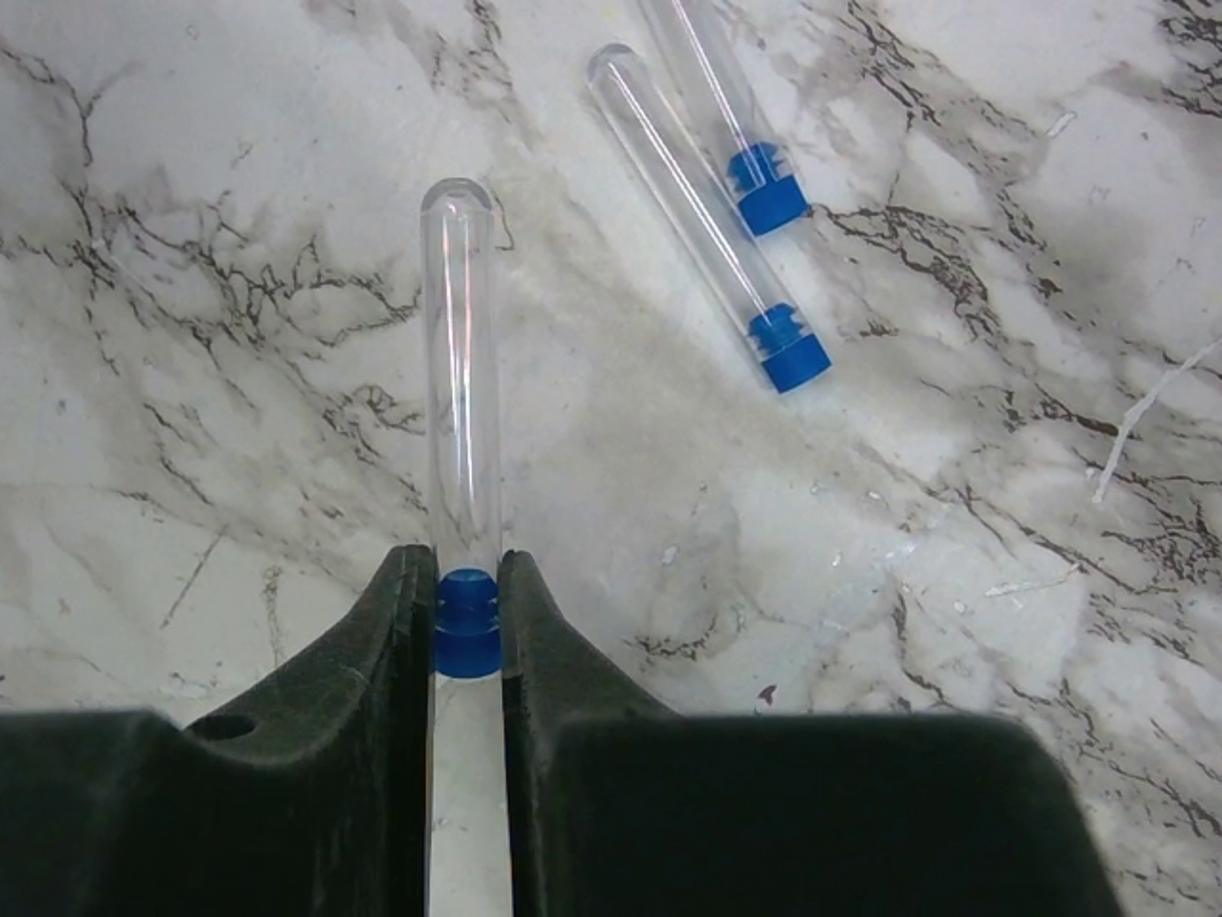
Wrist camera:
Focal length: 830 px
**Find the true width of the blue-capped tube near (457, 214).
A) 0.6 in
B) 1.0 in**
A) 0.6 in

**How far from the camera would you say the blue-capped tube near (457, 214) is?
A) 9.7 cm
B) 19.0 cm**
B) 19.0 cm

